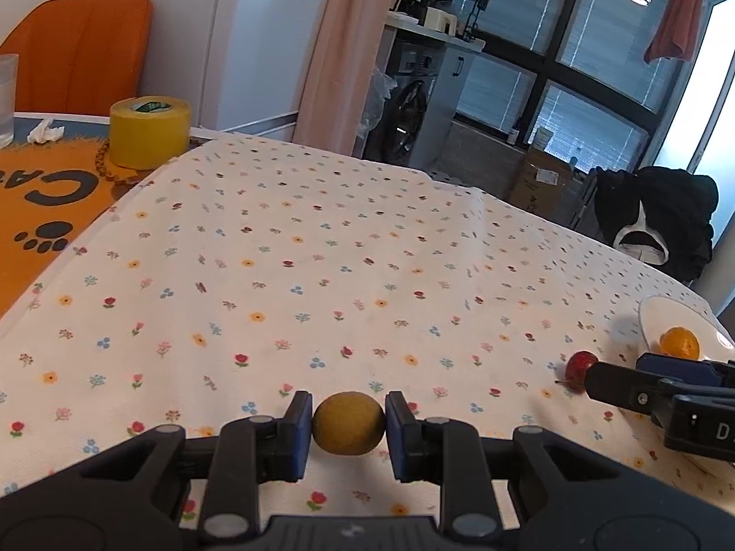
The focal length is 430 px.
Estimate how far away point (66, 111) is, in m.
0.738
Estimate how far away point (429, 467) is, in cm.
10.1
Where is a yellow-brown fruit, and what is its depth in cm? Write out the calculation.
Position in the image: (348, 423)
Edges: (348, 391), (348, 455)
Apparent size = 455 − 391 = 64 px
Physical size ≈ 2.1 cm
Distance = focal length × physical size / apparent size = 430 × 2.1 / 64 = 14.1 cm
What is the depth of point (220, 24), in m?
0.691
